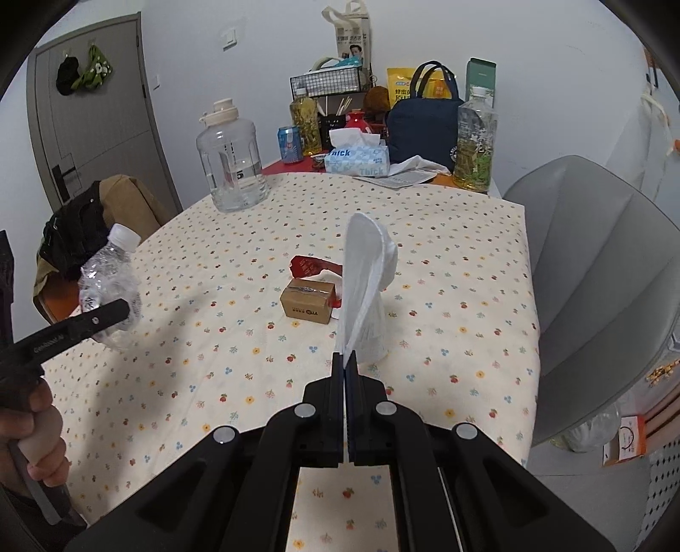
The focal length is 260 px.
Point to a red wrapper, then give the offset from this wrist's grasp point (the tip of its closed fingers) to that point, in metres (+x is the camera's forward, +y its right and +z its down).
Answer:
(312,268), offset (0.121, -0.028, -0.059)

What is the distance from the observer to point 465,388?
187mm

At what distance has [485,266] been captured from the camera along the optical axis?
29.6cm

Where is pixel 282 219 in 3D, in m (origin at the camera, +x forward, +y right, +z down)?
(0.415, -0.095, -0.118)

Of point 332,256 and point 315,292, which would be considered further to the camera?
point 332,256

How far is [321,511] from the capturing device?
129mm

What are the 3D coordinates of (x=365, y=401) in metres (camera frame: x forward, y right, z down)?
(0.086, 0.009, 0.039)

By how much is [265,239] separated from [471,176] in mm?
429

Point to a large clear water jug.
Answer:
(231, 161)

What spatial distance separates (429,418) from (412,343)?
0.238ft

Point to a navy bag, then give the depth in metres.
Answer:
[425,123], 0.490 metres

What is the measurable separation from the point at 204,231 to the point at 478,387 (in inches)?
18.81

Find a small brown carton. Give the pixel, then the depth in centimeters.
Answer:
(306, 302), 23.8 centimeters

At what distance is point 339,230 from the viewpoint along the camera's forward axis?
0.376 metres

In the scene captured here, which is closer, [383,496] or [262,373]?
[383,496]

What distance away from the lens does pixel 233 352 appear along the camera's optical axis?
233 mm

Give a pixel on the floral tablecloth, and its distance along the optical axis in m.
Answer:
(212, 361), 0.226 m

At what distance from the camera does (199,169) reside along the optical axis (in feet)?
4.279

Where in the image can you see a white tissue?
[366, 289]

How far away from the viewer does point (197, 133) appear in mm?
1126

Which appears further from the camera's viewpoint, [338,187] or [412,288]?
[338,187]

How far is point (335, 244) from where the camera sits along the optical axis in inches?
13.74

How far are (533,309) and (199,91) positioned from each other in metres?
1.615
